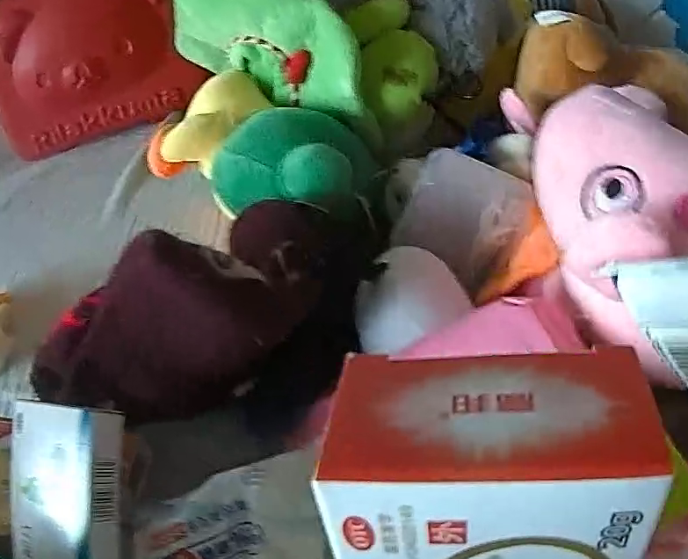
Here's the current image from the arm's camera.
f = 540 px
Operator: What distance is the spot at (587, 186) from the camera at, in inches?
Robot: 7.0
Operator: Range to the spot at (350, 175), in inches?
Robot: 11.8
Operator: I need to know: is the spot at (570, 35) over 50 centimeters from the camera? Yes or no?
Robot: no
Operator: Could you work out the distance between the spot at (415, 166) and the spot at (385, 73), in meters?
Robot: 0.077
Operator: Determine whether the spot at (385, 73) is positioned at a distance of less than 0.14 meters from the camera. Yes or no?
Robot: no
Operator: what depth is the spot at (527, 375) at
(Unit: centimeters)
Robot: 6.6
